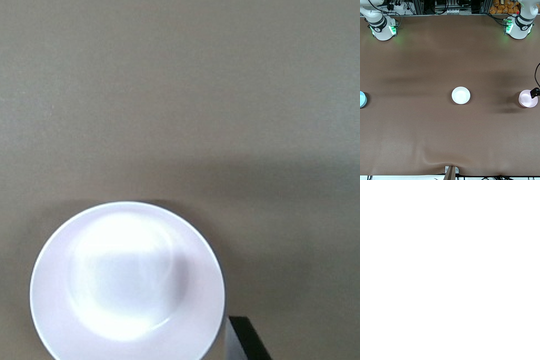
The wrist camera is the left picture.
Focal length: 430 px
(1) how far apart the spot at 340,167 and the pink bowl at 126,296
Solution: 17.5 centimeters
(2) Please tell me the depth of the pink bowl at 126,296 as seen from the camera.
Solution: 30.3 centimeters
(3) Quick one: depth of the spot at 160,167?
Solution: 30.0 centimeters
(4) At what distance from the camera does the spot at 245,141 appear?
Solution: 30.6 centimeters
(5) Kindly provide the distance between the spot at 157,180 and the spot at 1,262.
Solution: 12.4 centimeters
(6) Looking at this photo, what's the depth of the spot at 245,292?
Solution: 31.2 centimeters
